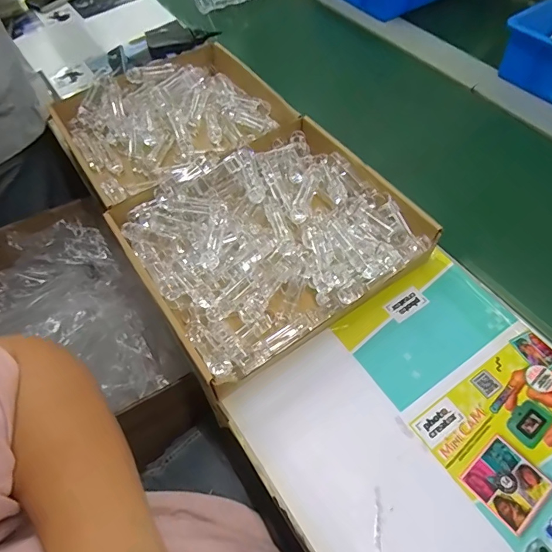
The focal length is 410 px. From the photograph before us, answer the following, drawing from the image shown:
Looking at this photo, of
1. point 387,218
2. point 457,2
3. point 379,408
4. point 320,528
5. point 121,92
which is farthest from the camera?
point 457,2

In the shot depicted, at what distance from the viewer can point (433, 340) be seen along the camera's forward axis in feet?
1.528

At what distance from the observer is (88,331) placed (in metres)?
0.628

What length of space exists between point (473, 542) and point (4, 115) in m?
0.872

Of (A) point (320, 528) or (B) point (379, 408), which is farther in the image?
(B) point (379, 408)

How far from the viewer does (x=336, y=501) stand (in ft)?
1.277

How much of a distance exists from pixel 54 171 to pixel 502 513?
0.966 metres

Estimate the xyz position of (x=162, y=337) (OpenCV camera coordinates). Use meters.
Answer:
(-0.195, 0.106, 0.709)

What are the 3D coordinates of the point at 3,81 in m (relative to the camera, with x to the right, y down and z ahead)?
(-0.438, -0.313, 0.662)

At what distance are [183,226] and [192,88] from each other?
0.281 metres

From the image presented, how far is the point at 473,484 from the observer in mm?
385

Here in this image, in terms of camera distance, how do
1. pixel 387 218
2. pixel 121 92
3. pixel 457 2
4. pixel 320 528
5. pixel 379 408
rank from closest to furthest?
pixel 320 528 → pixel 379 408 → pixel 387 218 → pixel 121 92 → pixel 457 2

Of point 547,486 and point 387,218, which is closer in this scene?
point 547,486

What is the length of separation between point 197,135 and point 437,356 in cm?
48.6

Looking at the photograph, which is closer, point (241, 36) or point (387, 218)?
point (387, 218)

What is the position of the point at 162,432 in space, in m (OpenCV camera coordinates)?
(-0.159, 0.220, 0.579)

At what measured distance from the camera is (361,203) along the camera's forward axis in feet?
1.724

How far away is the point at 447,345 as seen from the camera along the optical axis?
460mm

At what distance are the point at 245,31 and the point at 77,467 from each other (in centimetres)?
103.4

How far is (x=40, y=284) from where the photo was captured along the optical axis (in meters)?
0.690

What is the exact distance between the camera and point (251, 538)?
465 millimetres

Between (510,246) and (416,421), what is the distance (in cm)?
67.3

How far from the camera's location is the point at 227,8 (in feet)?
3.106
